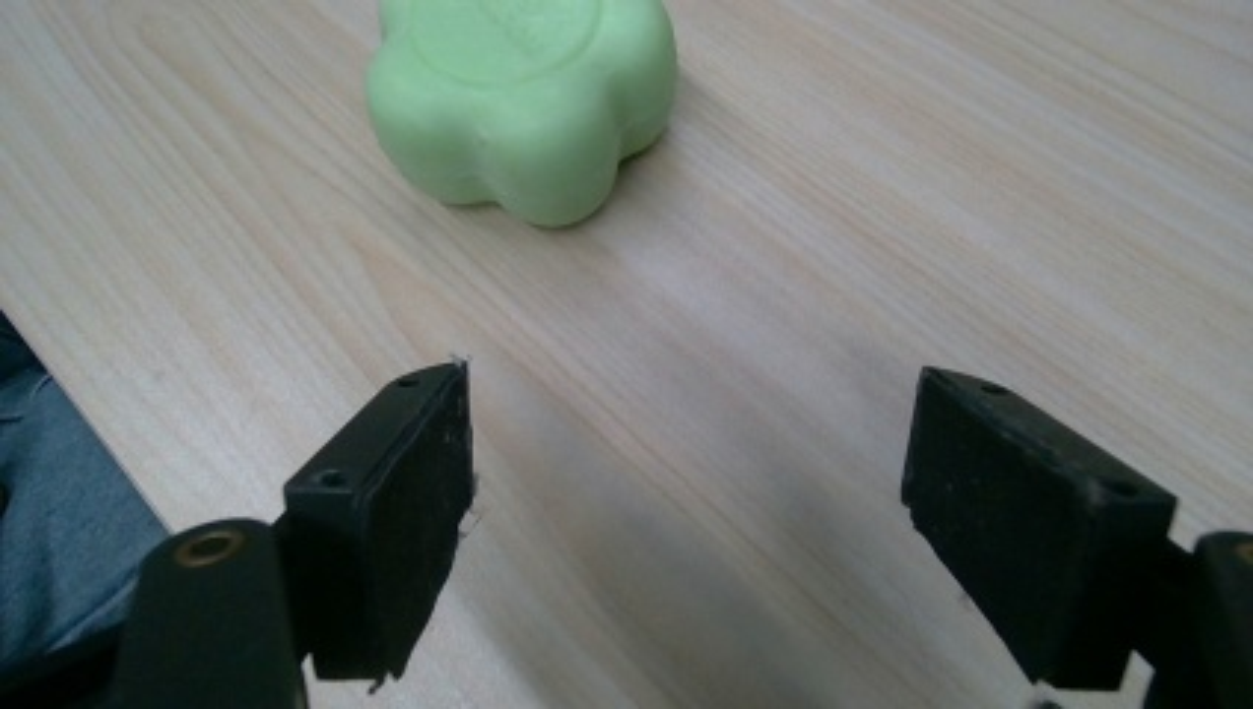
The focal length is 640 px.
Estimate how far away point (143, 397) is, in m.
0.140
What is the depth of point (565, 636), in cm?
12.1
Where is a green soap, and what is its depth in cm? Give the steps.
Location: (524, 98)
Opposite edges: (370, 113), (669, 113)
Apparent span = 669 - 370 = 299 px
True span ≈ 6.2 cm
Depth = focal length · true span / apparent span = 640 · 6.2 / 299 = 13.3 cm
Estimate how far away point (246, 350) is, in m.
0.143
